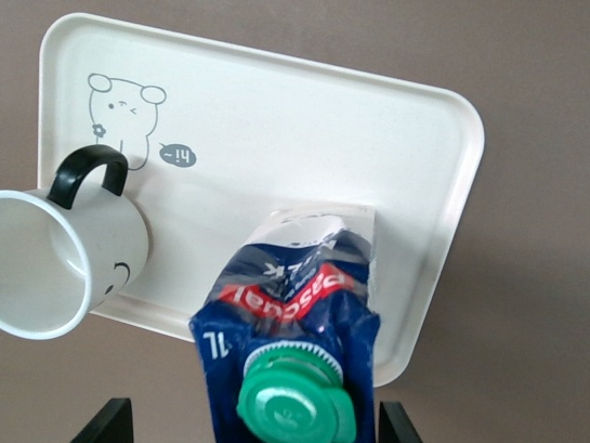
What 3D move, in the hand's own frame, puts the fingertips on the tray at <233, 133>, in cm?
2.6 left, 13.2 up and 14.8 forward
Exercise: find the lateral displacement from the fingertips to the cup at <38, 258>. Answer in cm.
17.2 left
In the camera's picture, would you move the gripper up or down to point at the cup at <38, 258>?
up
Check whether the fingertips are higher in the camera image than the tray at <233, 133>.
no
